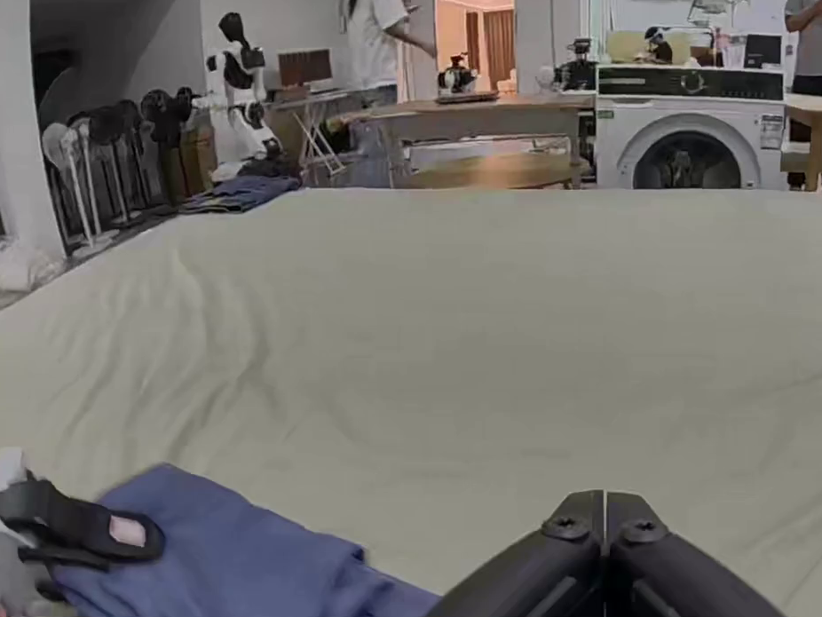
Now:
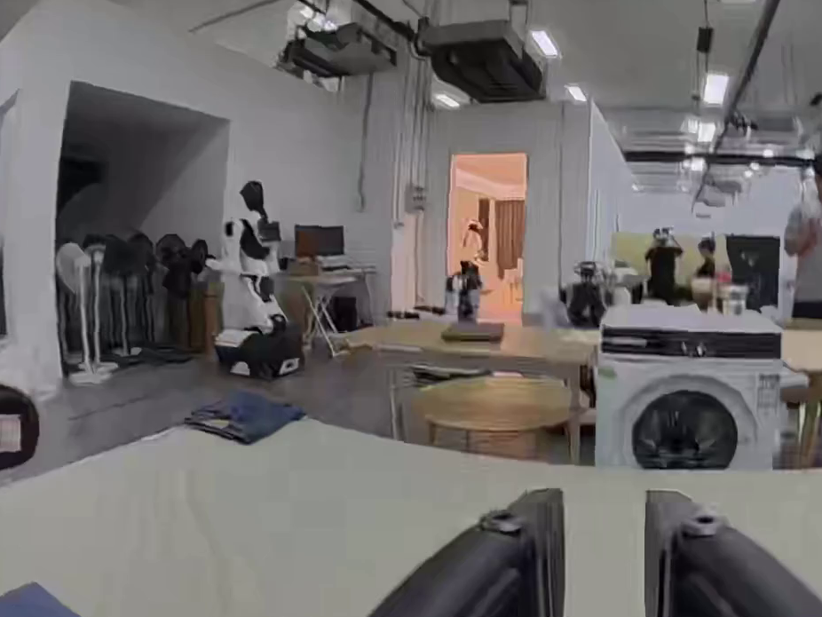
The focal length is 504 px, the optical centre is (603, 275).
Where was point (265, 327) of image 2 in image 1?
[260, 153]
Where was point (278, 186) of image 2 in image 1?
[257, 21]
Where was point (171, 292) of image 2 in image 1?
[162, 145]
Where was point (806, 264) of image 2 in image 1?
[808, 40]
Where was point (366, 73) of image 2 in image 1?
out of view
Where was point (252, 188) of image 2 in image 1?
[230, 20]
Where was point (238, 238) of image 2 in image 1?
[221, 71]
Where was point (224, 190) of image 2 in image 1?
[201, 33]
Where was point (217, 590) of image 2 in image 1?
[205, 313]
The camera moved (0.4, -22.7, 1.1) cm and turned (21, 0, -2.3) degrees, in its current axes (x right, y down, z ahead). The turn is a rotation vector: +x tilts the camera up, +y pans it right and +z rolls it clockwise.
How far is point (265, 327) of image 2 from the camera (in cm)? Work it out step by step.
Match in image 1: (260, 153)
Lens distortion: too large to triangulate
Depth ≈ 340.4 cm
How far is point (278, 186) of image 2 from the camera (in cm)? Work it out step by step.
Match in image 1: (257, 21)
Lens distortion: too large to triangulate
Depth ≈ 490.1 cm
